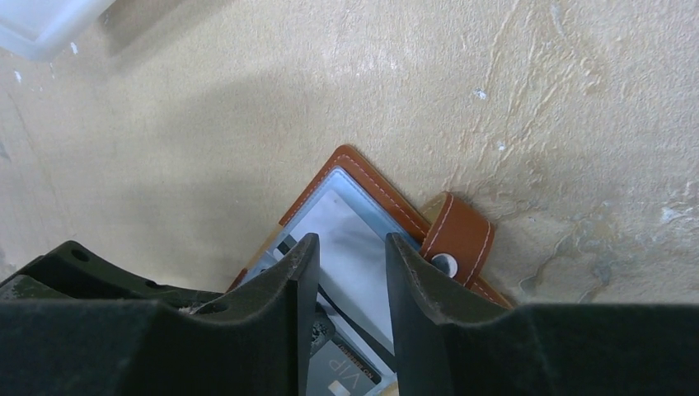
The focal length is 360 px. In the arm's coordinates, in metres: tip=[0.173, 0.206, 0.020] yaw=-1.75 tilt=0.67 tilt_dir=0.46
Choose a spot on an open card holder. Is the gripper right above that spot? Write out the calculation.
Open card holder: pixel (363, 175)
Where the gripper would land: (359, 233)
Error right in the picture: about 0.000 m
Error up in the picture: about 0.025 m
Picture right, in the arm's axes = (cos(yaw), sin(yaw)) = (cos(-1.75), sin(-1.75)) = (-0.178, -0.984)
Picture up, in the arm's axes = (-sin(yaw), cos(yaw)) = (0.984, -0.178)
Move = error right * picture right + error up * picture up = 0.000 * (-0.178, -0.984) + 0.025 * (0.984, -0.178) = (0.025, -0.004) m
Target = tip + move = (0.173, 0.206) + (0.025, -0.004) = (0.198, 0.202) m
Length of the move = sqrt(0.025^2 + (-0.004)^2) = 0.025 m
Lined up (within 0.02 m)? 0.025 >= 0.02, so no
